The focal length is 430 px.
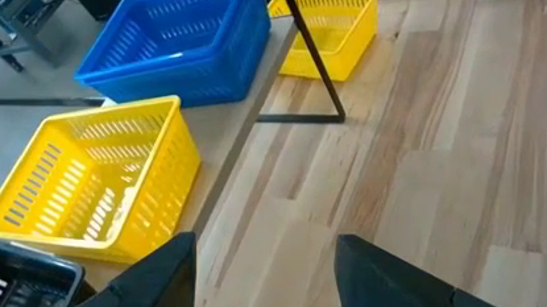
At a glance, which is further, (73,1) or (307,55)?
(73,1)

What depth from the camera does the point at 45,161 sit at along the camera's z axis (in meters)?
0.349

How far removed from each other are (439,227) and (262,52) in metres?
0.216

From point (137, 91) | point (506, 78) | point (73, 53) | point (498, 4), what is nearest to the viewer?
point (137, 91)

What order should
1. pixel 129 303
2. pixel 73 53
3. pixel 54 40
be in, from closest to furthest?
pixel 129 303 < pixel 73 53 < pixel 54 40

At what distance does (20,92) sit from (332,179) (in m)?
3.475

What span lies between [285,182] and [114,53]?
223 millimetres

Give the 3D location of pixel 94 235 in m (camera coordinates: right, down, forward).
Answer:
(-0.157, 0.071, 0.357)

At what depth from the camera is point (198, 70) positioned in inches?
12.32

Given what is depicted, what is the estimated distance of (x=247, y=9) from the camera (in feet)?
1.101

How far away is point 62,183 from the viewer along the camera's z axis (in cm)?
36.1

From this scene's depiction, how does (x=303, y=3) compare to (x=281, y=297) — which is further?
(x=303, y=3)

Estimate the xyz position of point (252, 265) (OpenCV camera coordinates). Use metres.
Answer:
(-0.022, 0.114, 0.430)

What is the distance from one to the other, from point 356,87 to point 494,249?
0.811ft

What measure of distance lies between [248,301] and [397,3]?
43.3cm

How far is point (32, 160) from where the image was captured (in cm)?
34.0

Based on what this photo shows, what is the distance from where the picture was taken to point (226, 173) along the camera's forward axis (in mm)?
319

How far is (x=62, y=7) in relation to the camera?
3975mm

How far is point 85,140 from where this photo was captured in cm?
36.2

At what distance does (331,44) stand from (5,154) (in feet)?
9.221

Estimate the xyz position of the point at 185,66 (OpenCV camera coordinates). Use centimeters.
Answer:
(-6.5, -6.3, 31.1)

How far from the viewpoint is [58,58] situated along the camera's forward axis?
329.6 centimetres

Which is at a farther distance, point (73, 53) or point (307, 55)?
point (73, 53)
